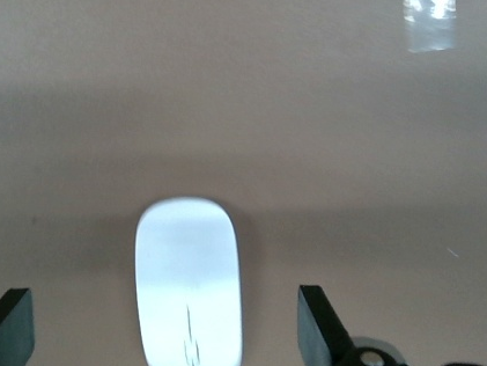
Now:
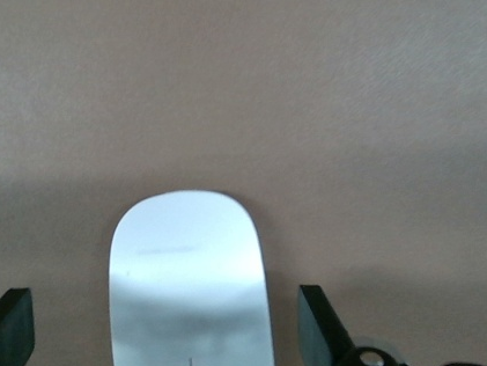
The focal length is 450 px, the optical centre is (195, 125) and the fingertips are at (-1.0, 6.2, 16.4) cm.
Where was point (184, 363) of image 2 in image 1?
[184, 311]
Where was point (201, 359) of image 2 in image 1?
[195, 307]
